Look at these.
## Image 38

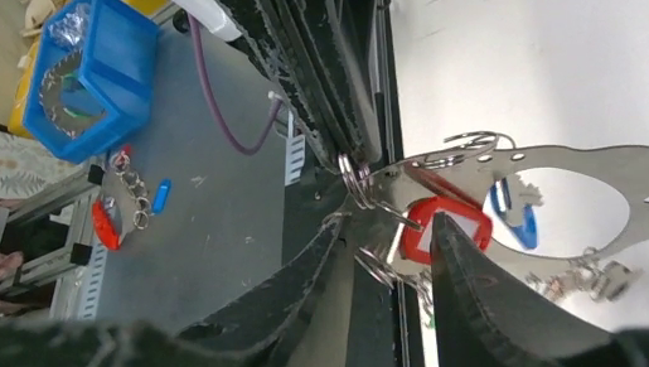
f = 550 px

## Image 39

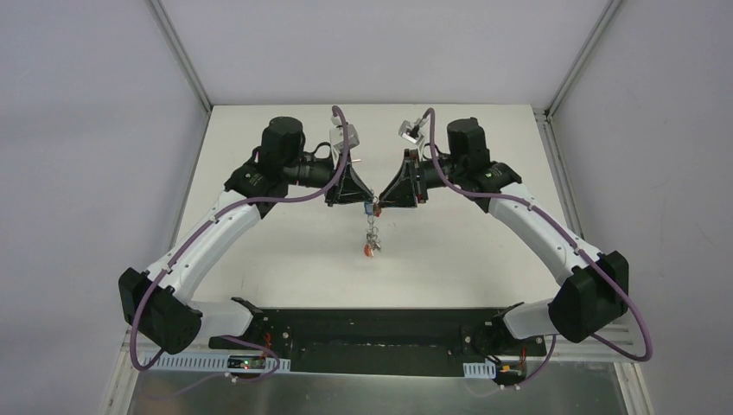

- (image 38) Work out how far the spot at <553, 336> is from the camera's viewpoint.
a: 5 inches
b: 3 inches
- b
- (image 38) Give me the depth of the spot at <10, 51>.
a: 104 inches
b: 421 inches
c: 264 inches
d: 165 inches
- a
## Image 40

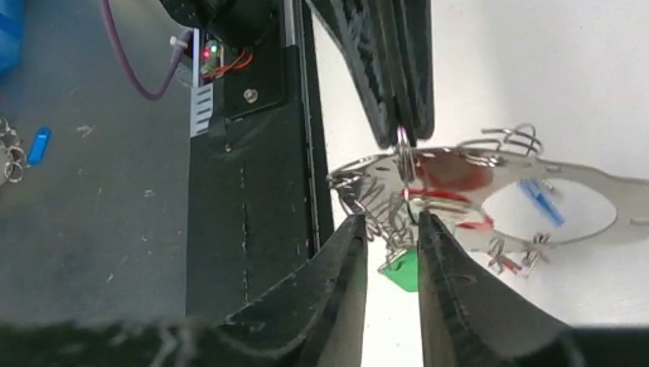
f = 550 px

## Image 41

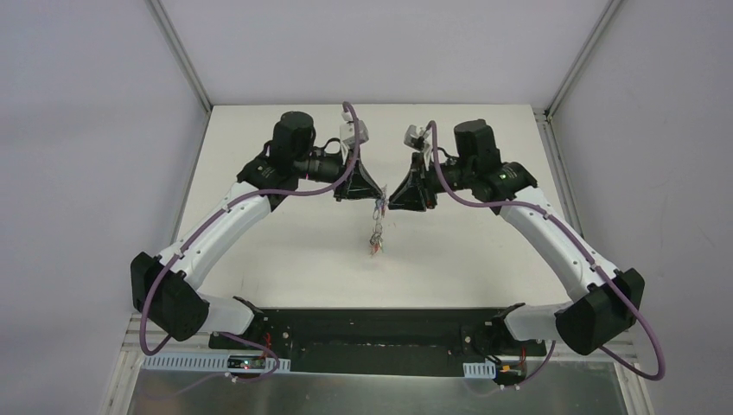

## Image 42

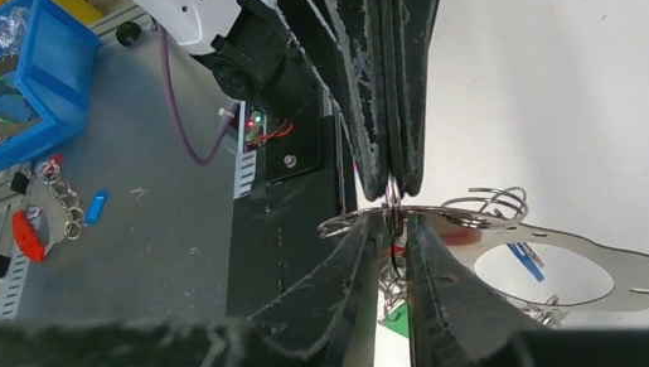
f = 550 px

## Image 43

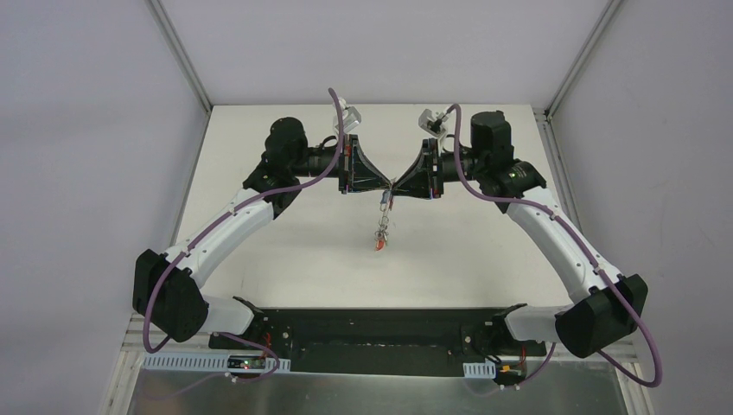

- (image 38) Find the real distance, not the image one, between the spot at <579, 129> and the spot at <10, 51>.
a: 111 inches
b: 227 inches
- a
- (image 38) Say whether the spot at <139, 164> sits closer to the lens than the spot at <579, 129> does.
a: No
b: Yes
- a
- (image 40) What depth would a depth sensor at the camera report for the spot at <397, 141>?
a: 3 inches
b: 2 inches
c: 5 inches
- c
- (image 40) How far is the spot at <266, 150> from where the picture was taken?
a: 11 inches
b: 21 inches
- b
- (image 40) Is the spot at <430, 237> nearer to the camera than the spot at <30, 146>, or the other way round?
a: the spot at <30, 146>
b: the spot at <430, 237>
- b
